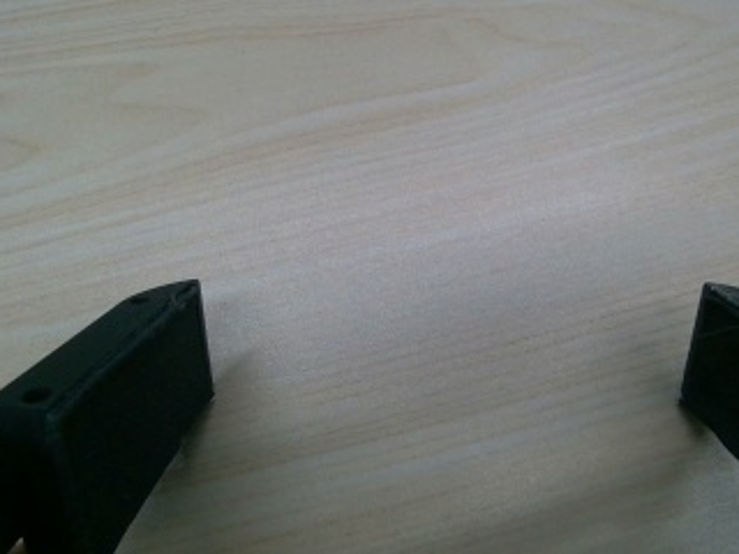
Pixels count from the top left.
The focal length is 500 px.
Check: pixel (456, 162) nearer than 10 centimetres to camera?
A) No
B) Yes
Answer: A) No
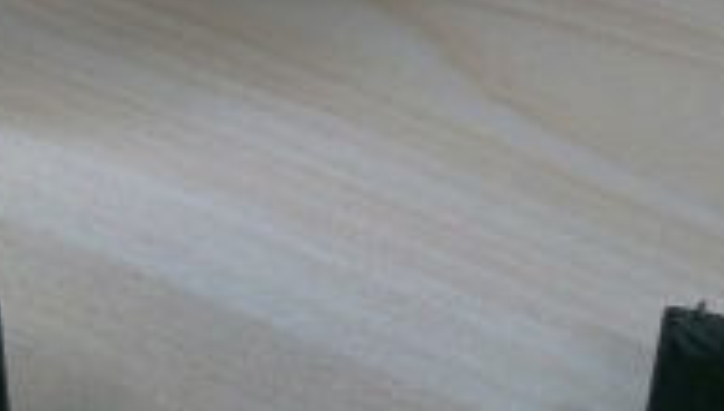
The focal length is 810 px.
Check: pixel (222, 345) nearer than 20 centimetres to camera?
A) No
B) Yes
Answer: B) Yes
